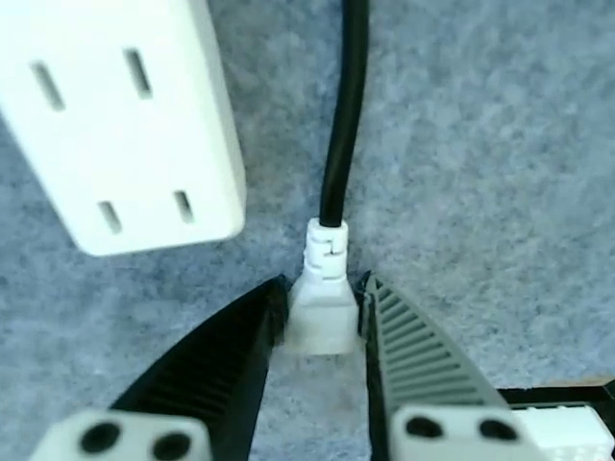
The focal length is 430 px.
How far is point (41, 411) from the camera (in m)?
0.138
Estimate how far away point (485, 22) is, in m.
0.079
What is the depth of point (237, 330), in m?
0.102
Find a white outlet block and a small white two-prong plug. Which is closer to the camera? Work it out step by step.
White outlet block: pixel (126, 115), depth ≈ 6.2 cm
Small white two-prong plug: pixel (322, 318), depth ≈ 11.4 cm
Compare the depths: 6.2 < 11.4
Closer to the camera: white outlet block
